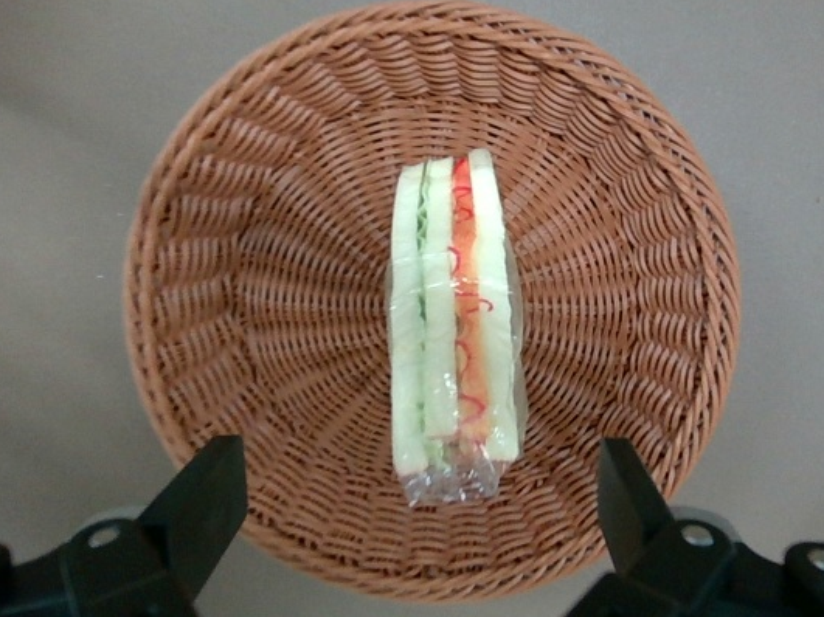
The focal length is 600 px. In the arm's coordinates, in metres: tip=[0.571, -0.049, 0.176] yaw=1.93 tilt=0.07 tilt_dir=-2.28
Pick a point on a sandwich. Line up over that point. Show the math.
Sandwich: at (452, 324)
Going straight down, the gripper lands at: (442, 379)
Error right in the picture ~ 0.004 m
Error up in the picture ~ 0.018 m
Picture right, in the arm's axes = (cos(yaw), sin(yaw)) = (cos(1.93), sin(1.93)) = (-0.352, 0.936)
Picture up, in the arm's axes = (-sin(yaw), cos(yaw)) = (-0.936, -0.352)
Move = error right * picture right + error up * picture up = 0.004 * (-0.352, 0.936) + 0.018 * (-0.936, -0.352) = (-0.018, -0.003) m
Goal = tip + move = (0.571, -0.049) + (-0.018, -0.003) = (0.553, -0.052) m
Length of the move = sqrt((-0.018)**2 + (-0.003)**2) = 0.018 m
Lined up before the move (within 0.02 m)? 0.018 < 0.02, so yes
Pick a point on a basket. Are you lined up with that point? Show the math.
Basket: at (267, 183)
Going straight down, the gripper lands at: (442, 379)
Error right in the picture ~ -0.099 m
Error up in the picture ~ 0.074 m
Picture right, in the arm's axes = (cos(yaw), sin(yaw)) = (cos(1.93), sin(1.93)) = (-0.352, 0.936)
Picture up, in the arm's axes = (-sin(yaw), cos(yaw)) = (-0.936, -0.352)
Move = error right * picture right + error up * picture up = -0.099 * (-0.352, 0.936) + 0.074 * (-0.936, -0.352) = (-0.034, -0.119) m
Goal = tip + move = (0.571, -0.049) + (-0.034, -0.119) = (0.537, -0.168) m
Length of the move = sqrt((-0.034)**2 + (-0.119)**2) = 0.124 m
Lined up (within 0.02 m)? 0.124 >= 0.02, so no
